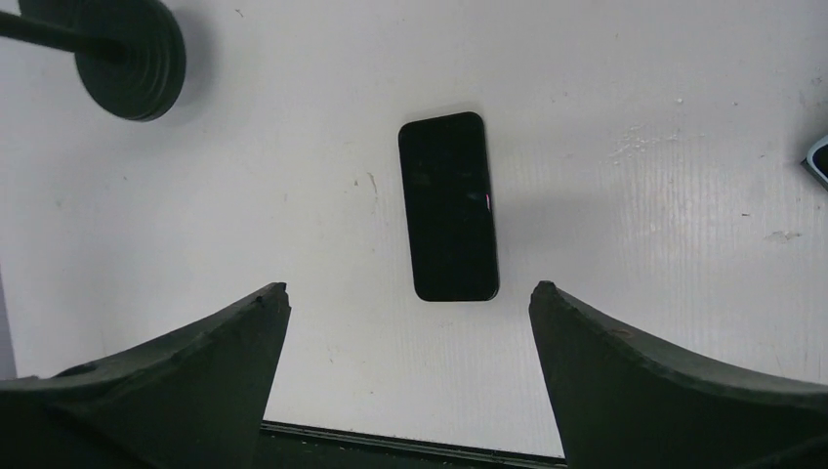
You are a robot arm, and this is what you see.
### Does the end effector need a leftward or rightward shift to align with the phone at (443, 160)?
right

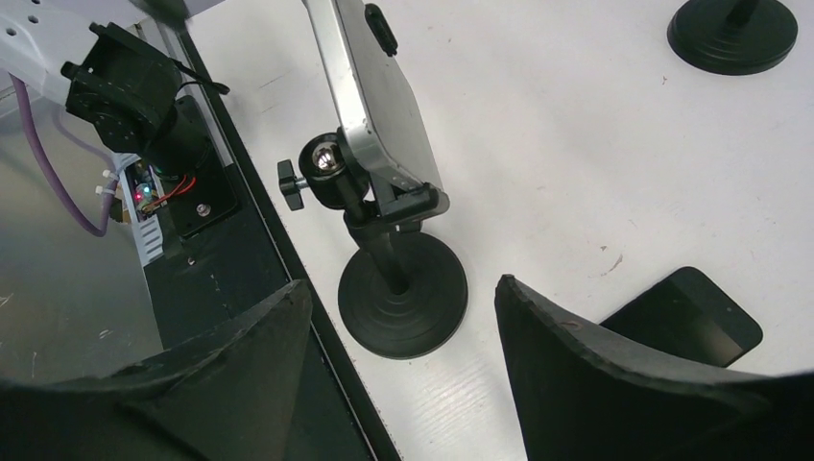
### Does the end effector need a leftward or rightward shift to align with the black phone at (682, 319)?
right

